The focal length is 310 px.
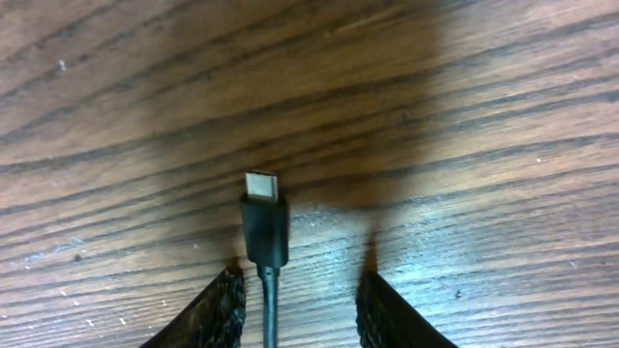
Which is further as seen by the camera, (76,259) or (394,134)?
(76,259)

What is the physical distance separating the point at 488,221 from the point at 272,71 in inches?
2.70

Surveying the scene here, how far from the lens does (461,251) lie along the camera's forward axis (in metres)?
0.09

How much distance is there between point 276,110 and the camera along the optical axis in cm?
7.4

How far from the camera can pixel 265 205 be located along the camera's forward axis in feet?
0.26

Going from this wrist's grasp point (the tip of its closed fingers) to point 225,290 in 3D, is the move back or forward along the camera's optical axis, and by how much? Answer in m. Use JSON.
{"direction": "back", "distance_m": 0.017}

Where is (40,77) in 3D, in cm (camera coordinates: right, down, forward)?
(-6.3, -2.3, 7.4)

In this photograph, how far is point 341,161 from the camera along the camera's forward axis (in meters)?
0.08

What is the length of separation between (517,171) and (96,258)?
0.12 metres

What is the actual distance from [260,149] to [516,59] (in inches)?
2.37

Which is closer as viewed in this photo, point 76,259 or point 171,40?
point 171,40

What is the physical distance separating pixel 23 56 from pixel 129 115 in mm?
26

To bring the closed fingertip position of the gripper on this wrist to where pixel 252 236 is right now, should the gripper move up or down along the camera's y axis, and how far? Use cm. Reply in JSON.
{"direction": "up", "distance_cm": 1.8}

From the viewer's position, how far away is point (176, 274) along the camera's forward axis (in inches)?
3.91

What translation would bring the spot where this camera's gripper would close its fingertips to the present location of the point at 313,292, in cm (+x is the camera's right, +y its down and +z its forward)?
(0.2, 0.3, 0.4)

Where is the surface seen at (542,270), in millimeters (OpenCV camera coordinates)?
(68, 28, 90)

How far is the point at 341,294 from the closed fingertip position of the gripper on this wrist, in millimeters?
13

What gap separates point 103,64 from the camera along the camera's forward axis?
0.07m

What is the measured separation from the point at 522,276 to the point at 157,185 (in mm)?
108

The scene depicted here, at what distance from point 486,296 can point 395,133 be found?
0.06m

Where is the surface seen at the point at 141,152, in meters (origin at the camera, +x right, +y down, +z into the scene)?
(-0.043, -0.005, 0.081)

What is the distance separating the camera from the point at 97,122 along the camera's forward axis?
7.8 cm

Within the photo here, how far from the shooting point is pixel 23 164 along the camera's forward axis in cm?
8.5

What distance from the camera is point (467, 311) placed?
9.9 cm

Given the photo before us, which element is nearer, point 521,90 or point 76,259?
point 521,90
